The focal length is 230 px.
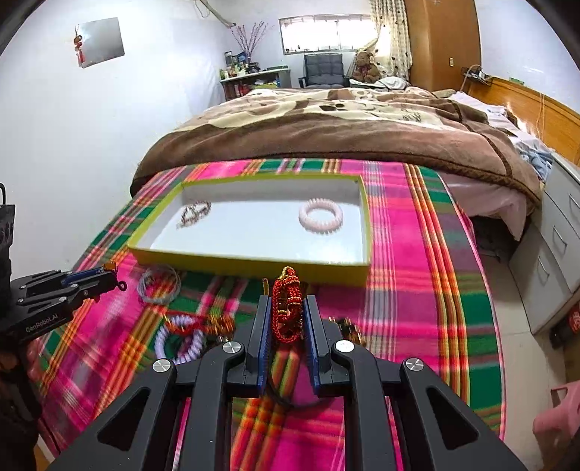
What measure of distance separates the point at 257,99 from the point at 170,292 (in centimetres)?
132.5

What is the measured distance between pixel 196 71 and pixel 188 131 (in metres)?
1.664

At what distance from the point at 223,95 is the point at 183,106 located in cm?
76.4

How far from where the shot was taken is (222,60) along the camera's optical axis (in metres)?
2.118

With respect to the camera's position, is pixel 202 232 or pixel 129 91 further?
pixel 129 91

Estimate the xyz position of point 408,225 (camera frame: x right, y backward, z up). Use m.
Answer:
(0.142, -0.251, 0.013)

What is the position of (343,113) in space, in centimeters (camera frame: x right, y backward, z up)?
(22.3, -84.3, 51.1)

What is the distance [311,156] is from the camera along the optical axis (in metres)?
0.668

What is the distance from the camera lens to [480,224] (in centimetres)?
84.4

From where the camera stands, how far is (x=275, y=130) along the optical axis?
0.754m

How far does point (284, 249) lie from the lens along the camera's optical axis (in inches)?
9.69

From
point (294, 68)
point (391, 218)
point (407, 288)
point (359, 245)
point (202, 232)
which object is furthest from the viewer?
point (294, 68)

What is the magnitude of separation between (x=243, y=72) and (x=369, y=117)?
2.201 metres

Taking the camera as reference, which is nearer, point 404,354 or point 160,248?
point 404,354

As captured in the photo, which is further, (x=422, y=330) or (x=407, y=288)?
(x=407, y=288)

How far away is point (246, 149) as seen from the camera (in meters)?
0.719

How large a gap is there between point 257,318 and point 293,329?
3.2 cm

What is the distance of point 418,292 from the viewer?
0.184 metres

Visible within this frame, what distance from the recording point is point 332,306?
189mm

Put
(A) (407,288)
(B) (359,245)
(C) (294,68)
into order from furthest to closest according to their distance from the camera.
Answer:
1. (C) (294,68)
2. (B) (359,245)
3. (A) (407,288)

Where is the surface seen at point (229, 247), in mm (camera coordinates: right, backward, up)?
(-70, -259, -13)

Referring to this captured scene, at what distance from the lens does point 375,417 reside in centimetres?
4.4

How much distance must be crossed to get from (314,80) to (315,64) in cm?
23.8
